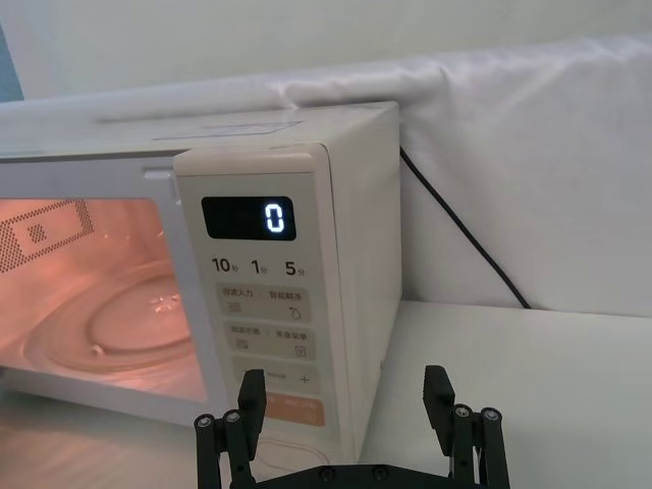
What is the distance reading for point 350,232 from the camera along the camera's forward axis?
0.814 ft

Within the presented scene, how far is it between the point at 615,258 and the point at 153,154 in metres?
0.47

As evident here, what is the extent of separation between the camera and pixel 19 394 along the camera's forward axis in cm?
43.6

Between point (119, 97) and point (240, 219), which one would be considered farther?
point (119, 97)

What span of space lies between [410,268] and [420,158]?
0.15 meters

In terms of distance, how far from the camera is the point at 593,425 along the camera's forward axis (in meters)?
0.33

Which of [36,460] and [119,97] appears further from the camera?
[119,97]

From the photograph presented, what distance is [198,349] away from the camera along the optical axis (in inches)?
10.44

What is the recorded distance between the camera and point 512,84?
0.40 meters

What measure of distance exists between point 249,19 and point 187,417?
1.786 ft

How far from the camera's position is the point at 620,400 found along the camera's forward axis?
1.158ft

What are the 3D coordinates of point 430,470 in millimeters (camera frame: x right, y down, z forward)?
(79, 171, 310)

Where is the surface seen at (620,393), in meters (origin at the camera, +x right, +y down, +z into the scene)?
(0.265, 0.130, 0.360)

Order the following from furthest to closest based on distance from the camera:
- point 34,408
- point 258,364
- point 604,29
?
point 604,29 → point 34,408 → point 258,364

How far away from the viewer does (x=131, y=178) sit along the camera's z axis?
22.4cm

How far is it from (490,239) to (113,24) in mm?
692

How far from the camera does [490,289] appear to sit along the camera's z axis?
51.0cm
